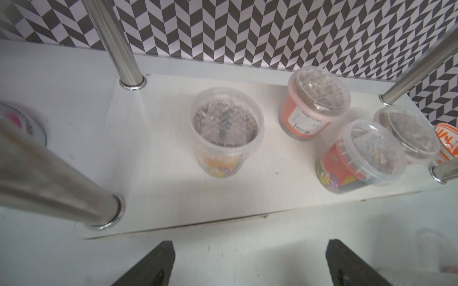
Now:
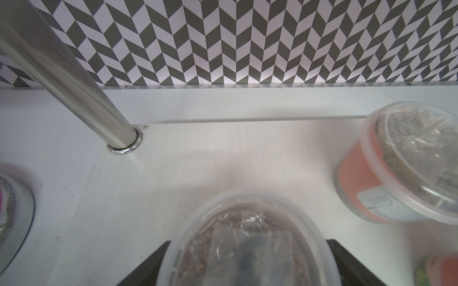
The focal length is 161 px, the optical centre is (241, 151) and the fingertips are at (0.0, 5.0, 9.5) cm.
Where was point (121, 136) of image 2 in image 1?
[134, 75]
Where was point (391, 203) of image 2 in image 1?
[301, 117]
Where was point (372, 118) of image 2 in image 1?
[293, 75]
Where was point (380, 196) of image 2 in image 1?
[296, 114]
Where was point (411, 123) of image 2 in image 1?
[312, 77]
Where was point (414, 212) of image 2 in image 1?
[311, 119]
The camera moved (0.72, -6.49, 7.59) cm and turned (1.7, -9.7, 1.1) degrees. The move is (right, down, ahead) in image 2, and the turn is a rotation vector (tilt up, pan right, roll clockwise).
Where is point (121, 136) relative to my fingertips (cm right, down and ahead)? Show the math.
Same point in image 1: (134, 75)
Lens distortion: small
Corrected for the turn = (134, 75) rotated by (-1.7, 9.7, -1.1) degrees = (169, 89)
Disparity in x = 169 - 121 = 48 px
Pixels from centre = 169 - 241 = -72 px
Depth = (focal length · move right - pixels from centre · move ahead) / disparity = (161 · 0.72 - (-72) · 7.59) / 48 = (115.92 - (-546.48)) / 48 = 662.4 / 48 = 13.8 cm
Right of the camera = (x - centre x) · depth / focal length = (121 - 241) · 13.8 / 161 = -10.3 cm
Down from the camera = (y - centre y) · depth / focal length = (136 - 151) · 13.8 / 161 = -1.3 cm
From the fingertips = (right, down, depth) - fingertips = (-10.3, -1.3, 13.8) - (0.0, 5.0, 9.5) = (-10.3, -6.3, 4.3) cm
Would closing now pinch that exact spot? no
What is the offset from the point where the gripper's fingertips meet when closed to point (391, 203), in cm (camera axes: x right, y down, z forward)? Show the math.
Same point in image 1: (301, 117)
Lens distortion: small, but non-square pixels can throw off triangulation
Estimated depth ≈ 9.7 cm
Right of the camera ≈ 9.1 cm
Down from the camera ≈ 2.9 cm
From the fingertips = (right, down, depth) - fingertips = (9.1, 2.9, 9.7) - (0.0, 5.0, 9.5) = (9.1, -2.1, 0.2) cm
Would closing now pinch that exact spot? no
